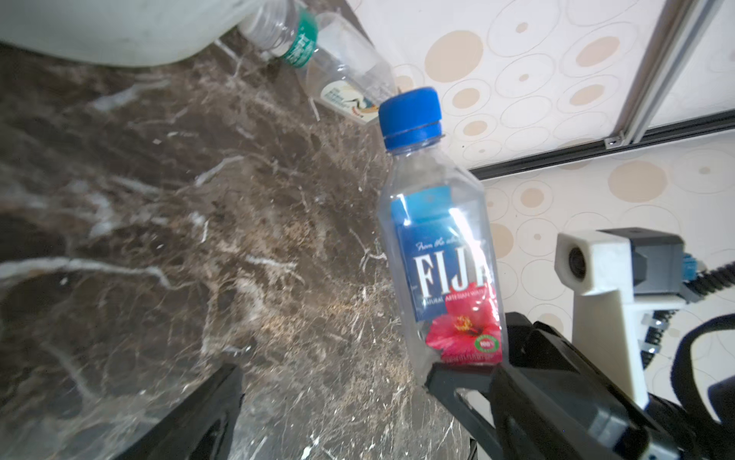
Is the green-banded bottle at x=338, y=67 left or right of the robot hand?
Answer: left
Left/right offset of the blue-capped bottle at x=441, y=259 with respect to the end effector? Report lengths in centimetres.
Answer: 3.9 to the right
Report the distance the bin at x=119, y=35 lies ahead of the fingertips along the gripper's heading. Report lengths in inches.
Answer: 2.9
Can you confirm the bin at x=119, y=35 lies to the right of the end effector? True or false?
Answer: False.
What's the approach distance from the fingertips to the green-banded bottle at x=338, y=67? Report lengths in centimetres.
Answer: 20.1
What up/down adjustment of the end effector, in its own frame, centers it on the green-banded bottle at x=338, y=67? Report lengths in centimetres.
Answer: 10.6 up
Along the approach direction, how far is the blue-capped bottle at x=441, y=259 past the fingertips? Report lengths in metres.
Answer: 0.045
